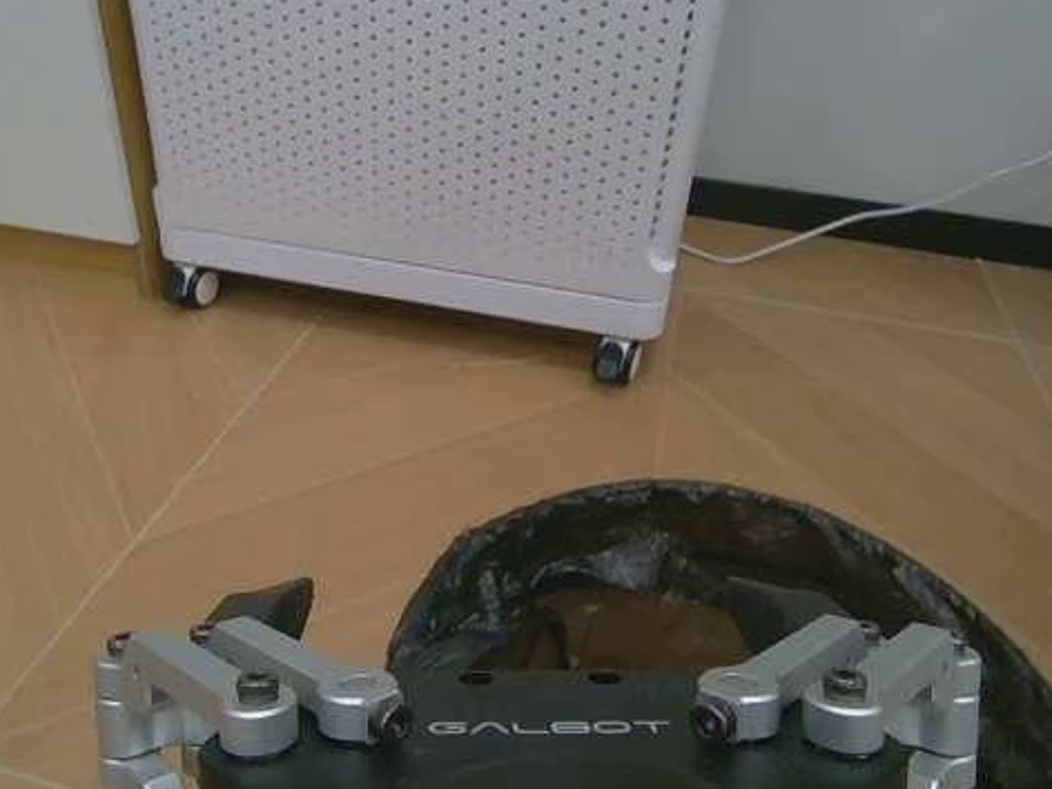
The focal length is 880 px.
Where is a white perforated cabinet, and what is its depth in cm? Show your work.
Pixel: (429, 70)
Edge pixels: (148, 111), (703, 111)
Size in the image = 703 - 148 = 555 px
Actual size: about 54.7 cm
Depth = focal length * actual size / size in the image = 880 * 54.7 / 555 = 86.7 cm
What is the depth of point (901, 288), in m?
1.14
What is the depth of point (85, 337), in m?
0.95
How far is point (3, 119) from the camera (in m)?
0.93
